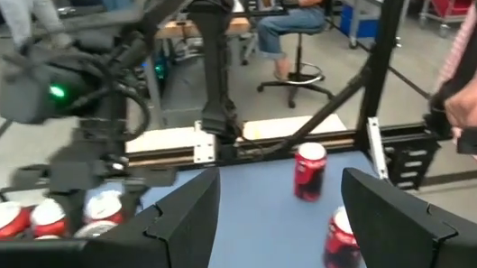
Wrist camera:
Distance the end effector must still advance to come level with the Coke can at (343, 256) in millimeters? No need to be exact.
282
Sideways move to line up with the Coke can at (343, 256), please. Answer in millimeters. No need to be exact.
right by 135
To center the gripper's aim on the Coke can at (343, 256), which vertical direction in the camera picture?
down
